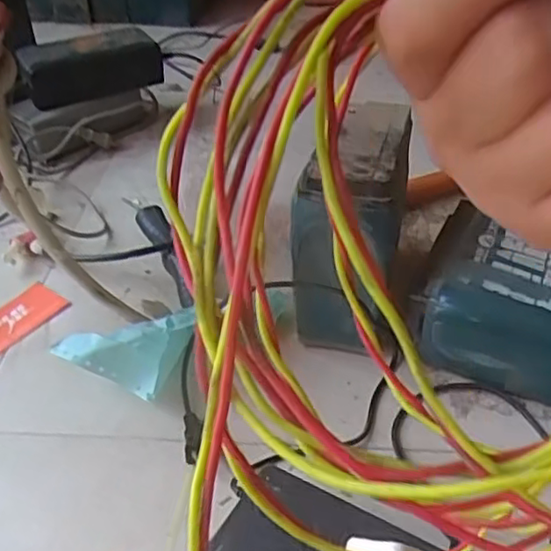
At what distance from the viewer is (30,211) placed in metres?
0.541

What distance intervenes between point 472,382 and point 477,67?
0.467m

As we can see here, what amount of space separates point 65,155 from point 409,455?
0.586 metres

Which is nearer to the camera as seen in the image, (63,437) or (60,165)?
(63,437)

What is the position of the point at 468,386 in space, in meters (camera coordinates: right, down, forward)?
(0.168, 0.096, 0.568)

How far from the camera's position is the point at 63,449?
0.534m

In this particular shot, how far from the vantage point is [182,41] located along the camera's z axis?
115.2 cm

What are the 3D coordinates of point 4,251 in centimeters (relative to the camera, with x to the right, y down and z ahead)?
(-28.9, -2.6, 71.2)

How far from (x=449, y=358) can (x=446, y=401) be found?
0.126 feet

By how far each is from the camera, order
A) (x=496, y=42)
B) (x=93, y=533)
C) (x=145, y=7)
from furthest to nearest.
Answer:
(x=145, y=7), (x=93, y=533), (x=496, y=42)

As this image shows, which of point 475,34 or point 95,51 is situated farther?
point 95,51

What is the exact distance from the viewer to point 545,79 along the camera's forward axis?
0.134m

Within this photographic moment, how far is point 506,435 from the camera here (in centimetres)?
53.8

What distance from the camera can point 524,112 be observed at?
14.2 centimetres

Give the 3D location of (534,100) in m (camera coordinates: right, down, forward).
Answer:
(0.055, -0.037, 0.139)

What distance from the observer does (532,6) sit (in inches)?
5.14

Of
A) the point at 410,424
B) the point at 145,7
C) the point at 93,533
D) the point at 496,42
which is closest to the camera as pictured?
the point at 496,42

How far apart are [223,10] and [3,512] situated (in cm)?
107.7

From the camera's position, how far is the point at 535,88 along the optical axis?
0.445ft

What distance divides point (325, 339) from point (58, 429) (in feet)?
0.789

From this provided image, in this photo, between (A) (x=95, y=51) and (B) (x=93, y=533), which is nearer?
(B) (x=93, y=533)

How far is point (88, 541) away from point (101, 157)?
0.546m

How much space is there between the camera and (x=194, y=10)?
1.222 m
